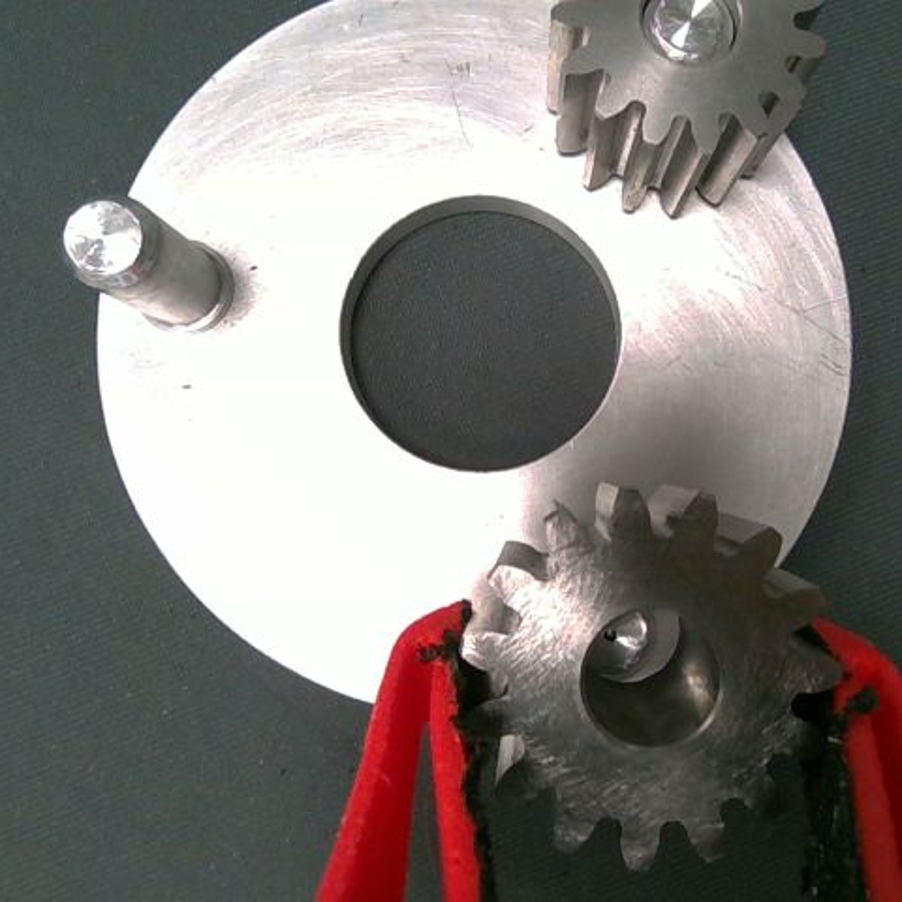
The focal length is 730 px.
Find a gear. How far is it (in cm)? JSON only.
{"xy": [654, 703], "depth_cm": 8.2}
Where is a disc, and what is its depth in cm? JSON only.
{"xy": [371, 117], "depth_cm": 12.9}
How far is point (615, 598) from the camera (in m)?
0.077
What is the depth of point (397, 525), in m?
0.126
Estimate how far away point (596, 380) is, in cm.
13.6
